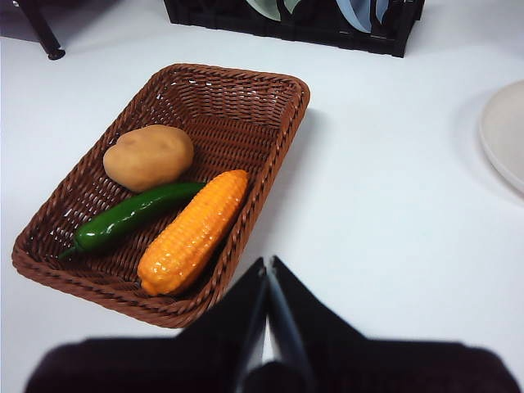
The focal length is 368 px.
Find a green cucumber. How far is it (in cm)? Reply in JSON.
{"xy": [131, 214], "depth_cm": 34.9}
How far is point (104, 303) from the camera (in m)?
0.273
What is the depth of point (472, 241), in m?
0.349
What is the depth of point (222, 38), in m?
0.631
